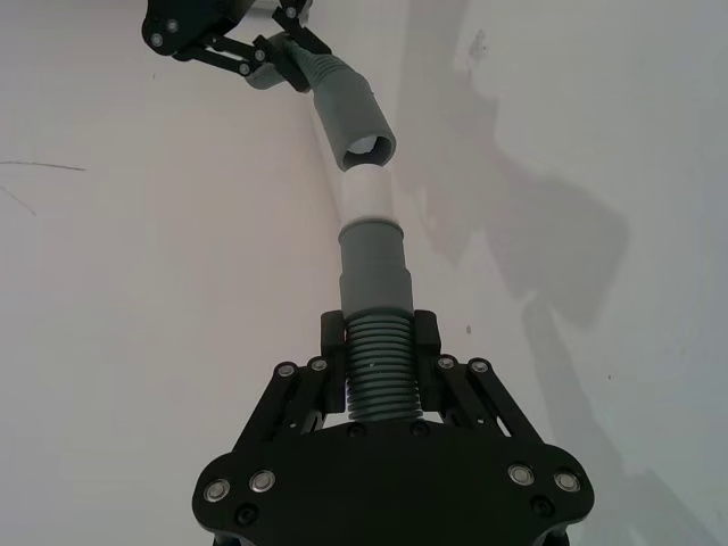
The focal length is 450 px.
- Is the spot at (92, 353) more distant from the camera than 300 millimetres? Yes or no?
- Yes
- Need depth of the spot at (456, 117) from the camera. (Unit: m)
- The depth is 0.319 metres.
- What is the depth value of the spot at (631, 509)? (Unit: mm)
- I'd say 199 millimetres.
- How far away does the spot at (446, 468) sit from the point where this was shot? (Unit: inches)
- The camera is 4.1 inches from the spot at (446, 468).
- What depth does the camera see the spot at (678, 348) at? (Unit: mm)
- I'd say 171 millimetres.
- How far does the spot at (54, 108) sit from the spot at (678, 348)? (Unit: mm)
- Best guess: 643 millimetres.
